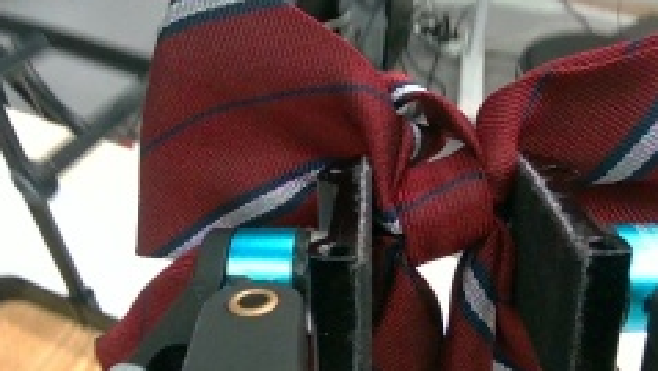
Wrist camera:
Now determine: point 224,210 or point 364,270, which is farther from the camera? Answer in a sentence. Point 224,210 is the more distant one.
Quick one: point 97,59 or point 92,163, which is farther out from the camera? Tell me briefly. Farther: point 92,163
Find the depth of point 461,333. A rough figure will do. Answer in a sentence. That's 97 mm.
